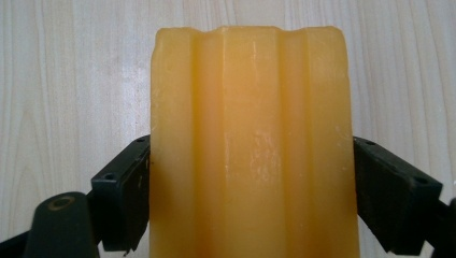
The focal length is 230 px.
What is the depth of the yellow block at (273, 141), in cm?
7.6
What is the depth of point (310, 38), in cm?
7.9
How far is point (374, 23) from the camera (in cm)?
17.3
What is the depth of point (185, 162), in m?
0.07
